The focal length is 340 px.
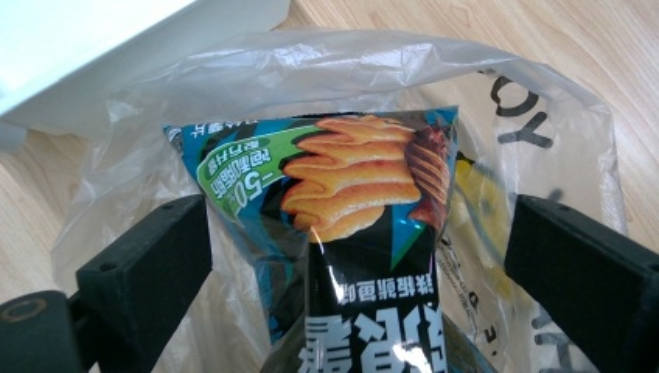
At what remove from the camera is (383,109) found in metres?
0.20

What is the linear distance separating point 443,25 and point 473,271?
17.6cm

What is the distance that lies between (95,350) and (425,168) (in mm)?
124

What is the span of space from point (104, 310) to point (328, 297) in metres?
0.07

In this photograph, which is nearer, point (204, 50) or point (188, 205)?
point (188, 205)

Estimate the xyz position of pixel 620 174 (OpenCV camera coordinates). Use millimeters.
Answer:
(225, -9, 258)

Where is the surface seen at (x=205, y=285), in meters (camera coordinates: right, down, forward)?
(-0.072, 0.058, 0.198)

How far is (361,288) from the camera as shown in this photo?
111 mm

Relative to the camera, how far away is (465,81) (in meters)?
0.22

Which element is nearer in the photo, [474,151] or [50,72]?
[50,72]

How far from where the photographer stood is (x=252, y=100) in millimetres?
169

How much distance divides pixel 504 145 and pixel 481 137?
1.6 cm

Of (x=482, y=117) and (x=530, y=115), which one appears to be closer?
(x=530, y=115)

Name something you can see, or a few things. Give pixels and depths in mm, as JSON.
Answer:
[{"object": "snack bag", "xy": [350, 187], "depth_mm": 128}]

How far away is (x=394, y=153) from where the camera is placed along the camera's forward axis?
0.14m

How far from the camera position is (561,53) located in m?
0.26

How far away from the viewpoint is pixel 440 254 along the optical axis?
216 mm

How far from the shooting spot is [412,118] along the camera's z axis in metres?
0.17
